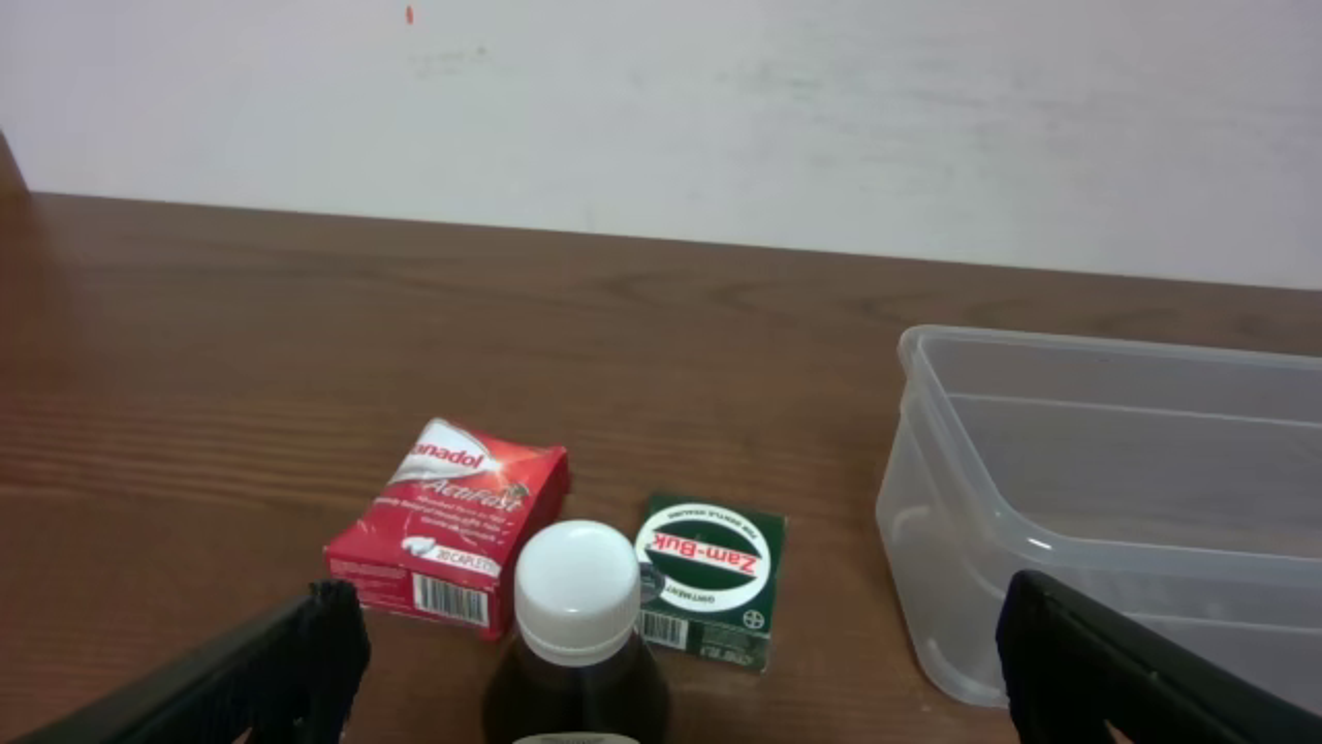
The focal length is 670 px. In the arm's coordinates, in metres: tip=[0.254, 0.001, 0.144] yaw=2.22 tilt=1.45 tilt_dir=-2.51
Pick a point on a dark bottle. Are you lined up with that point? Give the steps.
Dark bottle: at (575, 691)
Where the gripper would land if it went straight down: below the image
Error right in the image ~ -0.013 m
Error up in the image ~ 0.034 m
Image right, in the arm's axes = (cos(yaw), sin(yaw)) = (cos(2.22), sin(2.22)) = (-0.605, 0.797)
Image up, in the arm's axes = (-sin(yaw), cos(yaw)) = (-0.797, -0.605)
Move = error right * image right + error up * image up = -0.013 * (-0.605, 0.797) + 0.034 * (-0.797, -0.605) = (-0.019, -0.031) m
New position = tip + move = (0.254, 0.001) + (-0.019, -0.031) = (0.235, -0.030) m
Distance to move = sqrt((-0.019)**2 + (-0.031)**2) = 0.036 m
Lined up (within 0.02 m)? 0.036 >= 0.02, so no
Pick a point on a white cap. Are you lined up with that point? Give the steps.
White cap: at (575, 575)
Where the gripper would land if it went straight down: below the image
Error right in the image ~ -0.016 m
Error up in the image ~ 0.046 m
Image right, in the arm's axes = (cos(yaw), sin(yaw)) = (cos(2.22), sin(2.22)) = (-0.605, 0.797)
Image up, in the arm's axes = (-sin(yaw), cos(yaw)) = (-0.797, -0.605)
Move = error right * image right + error up * image up = -0.016 * (-0.605, 0.797) + 0.046 * (-0.797, -0.605) = (-0.027, -0.041) m
New position = tip + move = (0.254, 0.001) + (-0.027, -0.041) = (0.227, -0.040) m
Distance to move = sqrt((-0.027)**2 + (-0.041)**2) = 0.049 m
Lined up (within 0.02 m)? 0.049 >= 0.02, so no
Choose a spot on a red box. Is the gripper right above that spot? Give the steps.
Red box: at (476, 492)
Where the gripper would land if it went straight down: below the image
Error right in the image ~ -0.066 m
Error up in the image ~ 0.146 m
Image right, in the arm's axes = (cos(yaw), sin(yaw)) = (cos(2.22), sin(2.22)) = (-0.605, 0.797)
Image up, in the arm's axes = (-sin(yaw), cos(yaw)) = (-0.797, -0.605)
Move = error right * image right + error up * image up = -0.066 * (-0.605, 0.797) + 0.146 * (-0.797, -0.605) = (-0.076, -0.141) m
New position = tip + move = (0.254, 0.001) + (-0.076, -0.141) = (0.178, -0.140) m
Distance to move = sqrt((-0.076)**2 + (-0.141)**2) = 0.160 m
Lined up (within 0.02 m)? 0.160 >= 0.02, so no
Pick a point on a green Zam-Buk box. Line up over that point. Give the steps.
Green Zam-Buk box: at (709, 544)
Where the gripper would land if it went straight down: below the image
Error right in the image ~ 0.032 m
Error up in the image ~ 0.134 m
Image right, in the arm's axes = (cos(yaw), sin(yaw)) = (cos(2.22), sin(2.22)) = (-0.605, 0.797)
Image up, in the arm's axes = (-sin(yaw), cos(yaw)) = (-0.797, -0.605)
Move = error right * image right + error up * image up = 0.032 * (-0.605, 0.797) + 0.134 * (-0.797, -0.605) = (-0.126, -0.056) m
New position = tip + move = (0.254, 0.001) + (-0.126, -0.056) = (0.128, -0.055) m
Distance to move = sqrt((-0.126)**2 + (-0.056)**2) = 0.138 m
Lined up before the move (within 0.02 m)? 0.138 >= 0.02, so no
